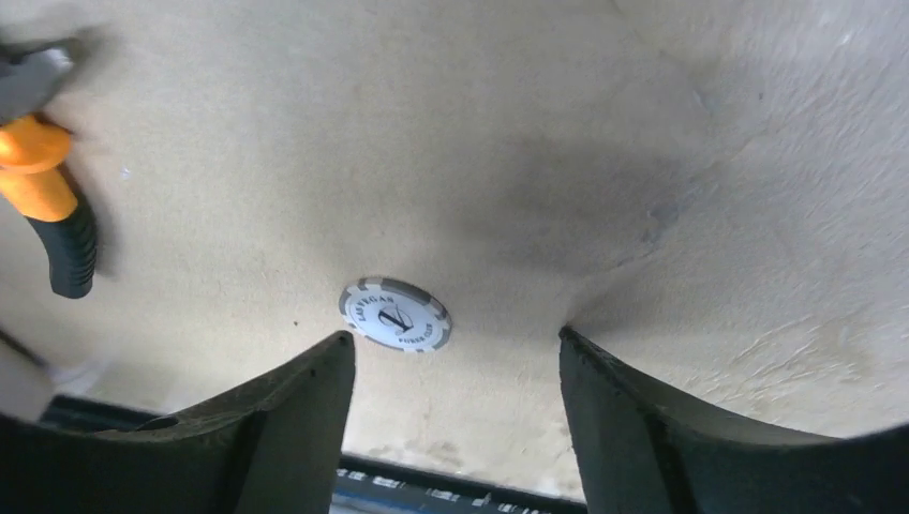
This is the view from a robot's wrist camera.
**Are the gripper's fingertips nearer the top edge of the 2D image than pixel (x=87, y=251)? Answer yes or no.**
no

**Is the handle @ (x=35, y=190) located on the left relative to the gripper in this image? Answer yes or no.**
yes

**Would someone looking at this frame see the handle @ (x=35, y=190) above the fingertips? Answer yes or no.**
yes

